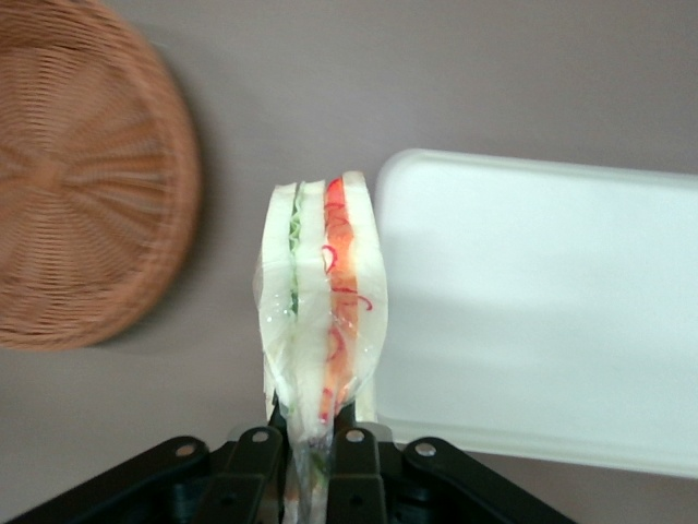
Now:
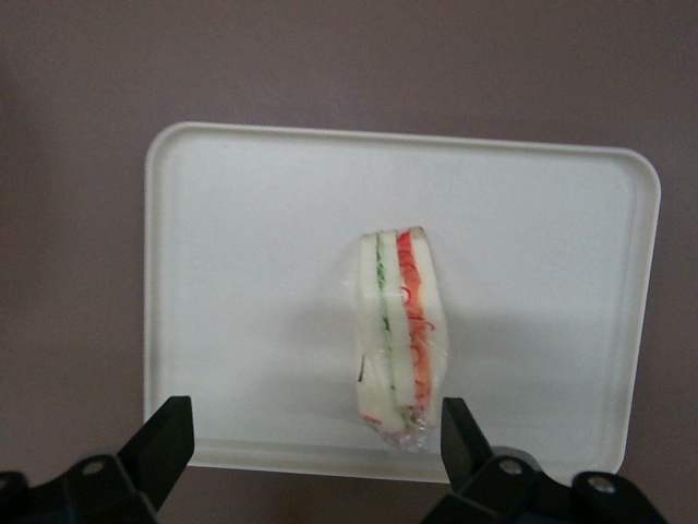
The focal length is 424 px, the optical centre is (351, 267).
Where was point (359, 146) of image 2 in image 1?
[563, 179]
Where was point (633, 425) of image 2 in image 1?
out of view
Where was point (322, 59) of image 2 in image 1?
[538, 101]
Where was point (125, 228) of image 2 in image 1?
hidden
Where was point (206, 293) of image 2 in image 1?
[416, 295]
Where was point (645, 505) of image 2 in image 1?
on the gripper
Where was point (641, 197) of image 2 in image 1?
out of view
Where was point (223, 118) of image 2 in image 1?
[446, 147]
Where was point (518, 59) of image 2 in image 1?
out of view
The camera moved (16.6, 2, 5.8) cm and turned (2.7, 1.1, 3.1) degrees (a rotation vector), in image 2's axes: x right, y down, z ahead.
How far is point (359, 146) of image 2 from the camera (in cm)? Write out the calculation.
In image 1: (563, 179)
Lens distortion: small
Corrected for the turn = (563, 179) rotated by (-2.7, -1.1, -3.1) degrees = (547, 189)
Shift in x = 547 - 359 = 188 px
Pixels from centre = 547 - 351 = 196 px
Depth = (focal length · move right - pixels from centre · move ahead) / shift = (424 · 16.6 - 196 · 5.8) / 188 = (7038.4 - 1136.8) / 188 = 5901.6 / 188 = 31.4 cm
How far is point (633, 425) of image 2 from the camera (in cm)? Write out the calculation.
In image 1: out of view, so can't triangulate
Depth ≈ 33.4 cm
